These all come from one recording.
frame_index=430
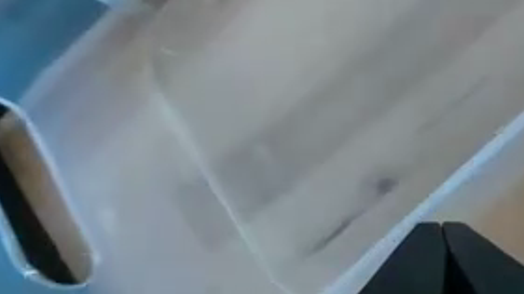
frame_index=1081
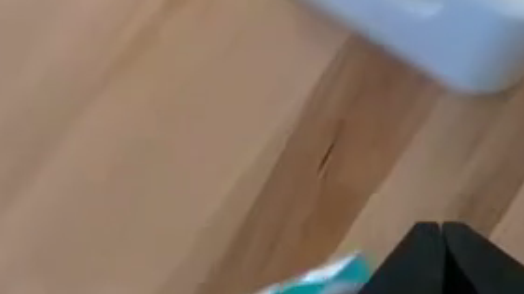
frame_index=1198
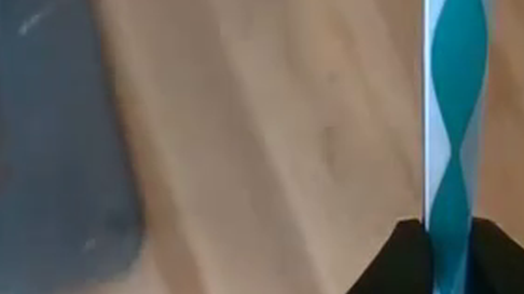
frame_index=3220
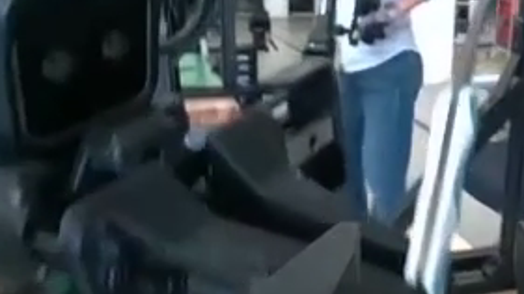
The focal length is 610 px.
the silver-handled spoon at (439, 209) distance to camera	140 mm
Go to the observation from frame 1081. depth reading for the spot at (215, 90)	241 mm
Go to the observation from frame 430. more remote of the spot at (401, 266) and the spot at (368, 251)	The spot at (368, 251)
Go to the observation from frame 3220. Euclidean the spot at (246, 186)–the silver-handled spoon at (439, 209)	57 mm
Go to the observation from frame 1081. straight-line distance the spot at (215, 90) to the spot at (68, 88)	56 mm
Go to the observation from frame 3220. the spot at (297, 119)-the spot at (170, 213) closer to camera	The spot at (170, 213)
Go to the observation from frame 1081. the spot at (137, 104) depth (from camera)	245 mm
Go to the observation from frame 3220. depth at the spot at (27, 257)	176 mm
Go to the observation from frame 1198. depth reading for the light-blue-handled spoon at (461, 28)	74 mm
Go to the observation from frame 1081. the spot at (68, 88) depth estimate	251 mm
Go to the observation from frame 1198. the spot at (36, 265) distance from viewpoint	264 mm
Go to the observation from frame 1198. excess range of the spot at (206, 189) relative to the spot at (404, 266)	147 mm
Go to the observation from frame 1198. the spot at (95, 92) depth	244 mm
